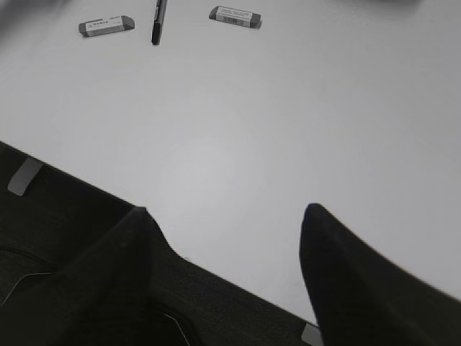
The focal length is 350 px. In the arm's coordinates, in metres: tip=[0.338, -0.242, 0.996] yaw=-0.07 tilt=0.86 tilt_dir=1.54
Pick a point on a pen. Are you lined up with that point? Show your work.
Pen: pixel (160, 10)
Where the gripper would land if lowered straight down: (236, 290)
Error right in the image ≈ -0.086 m
Error up in the image ≈ 0.330 m
Image right, in the arm's axes = (cos(yaw), sin(yaw)) = (cos(-0.07), sin(-0.07)) = (0.998, -0.070)
Image up, in the arm's axes = (-sin(yaw), cos(yaw)) = (0.070, 0.998)
Move = error right × image right + error up × image up = -0.086 × (0.998, -0.070) + 0.330 × (0.070, 0.998) = (-0.063, 0.335) m
Goal = tip + move = (0.338, -0.242) + (-0.063, 0.335) = (0.275, 0.093) m
Distance to move = √((-0.063)² + 0.335²) = 0.341 m
Lined up (within 0.02 m)? 0.341 ≥ 0.02, so no
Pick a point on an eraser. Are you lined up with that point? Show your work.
Eraser: pixel (243, 18)
Where the gripper would land if lowered straight down: (236, 290)
Error right in the image ≈ 0.016 m
Error up in the image ≈ 0.311 m
Image right, in the arm's axes = (cos(yaw), sin(yaw)) = (cos(-0.07), sin(-0.07)) = (0.998, -0.070)
Image up, in the arm's axes = (-sin(yaw), cos(yaw)) = (0.070, 0.998)
Move = error right × image right + error up × image up = 0.016 × (0.998, -0.070) + 0.311 × (0.070, 0.998) = (0.038, 0.309) m
Goal = tip + move = (0.338, -0.242) + (0.038, 0.309) = (0.376, 0.067) m
Distance to move = √(0.038² + 0.309²) = 0.311 m
Lined up (within 0.02 m)? 0.311 ≥ 0.02, so no
